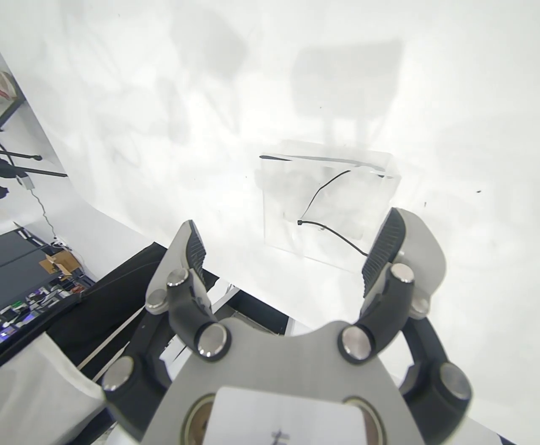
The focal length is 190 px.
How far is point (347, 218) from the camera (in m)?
0.18
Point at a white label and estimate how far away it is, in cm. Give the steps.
Pixel: (244, 416)
Edges: (210, 415), (362, 415)
Span in pixels = 362 - 210 = 152 px
True span ~ 3.6 cm
Depth = focal length * true span / span in pixels = 190 * 3.6 / 152 = 4.5 cm
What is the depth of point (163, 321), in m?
0.08
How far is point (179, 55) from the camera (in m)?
0.17
